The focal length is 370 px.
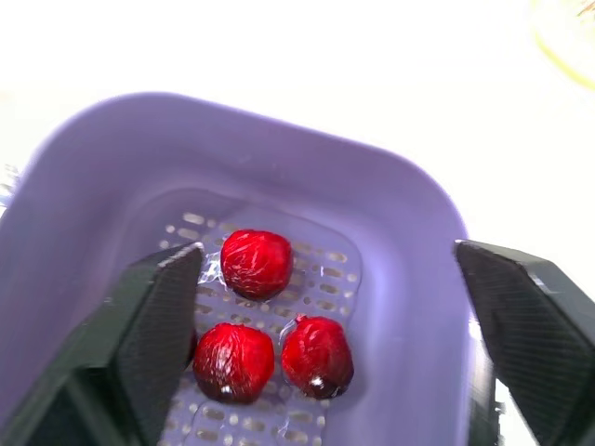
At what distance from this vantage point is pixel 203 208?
0.170 meters

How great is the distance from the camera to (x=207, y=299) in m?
0.159

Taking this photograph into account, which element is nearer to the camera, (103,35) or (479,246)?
(479,246)

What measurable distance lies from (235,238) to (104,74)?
133 millimetres

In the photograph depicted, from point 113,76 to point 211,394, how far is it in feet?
0.584

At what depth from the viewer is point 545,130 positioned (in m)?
0.217

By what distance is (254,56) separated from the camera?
218 millimetres

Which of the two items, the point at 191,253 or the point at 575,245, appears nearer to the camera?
the point at 191,253

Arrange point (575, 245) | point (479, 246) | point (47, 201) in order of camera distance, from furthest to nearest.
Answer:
1. point (575, 245)
2. point (47, 201)
3. point (479, 246)

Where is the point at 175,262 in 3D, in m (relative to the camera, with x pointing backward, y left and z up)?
(-0.080, 0.027, -0.008)

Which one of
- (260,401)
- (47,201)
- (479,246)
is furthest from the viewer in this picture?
(260,401)

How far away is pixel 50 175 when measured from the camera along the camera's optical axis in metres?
0.118

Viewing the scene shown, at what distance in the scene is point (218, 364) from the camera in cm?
13.6

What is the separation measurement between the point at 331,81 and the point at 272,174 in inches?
3.90

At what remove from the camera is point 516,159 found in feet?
0.687

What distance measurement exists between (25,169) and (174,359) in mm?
81

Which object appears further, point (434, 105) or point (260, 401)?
point (434, 105)

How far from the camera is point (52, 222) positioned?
0.124 meters

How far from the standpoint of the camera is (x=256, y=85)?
0.212 metres

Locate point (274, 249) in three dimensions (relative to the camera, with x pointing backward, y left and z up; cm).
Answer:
(-15.5, 1.0, -1.1)

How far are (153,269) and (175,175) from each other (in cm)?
10.1

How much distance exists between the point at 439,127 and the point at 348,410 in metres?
0.161

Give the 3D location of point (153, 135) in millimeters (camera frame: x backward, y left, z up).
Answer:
(-136, 54, 33)
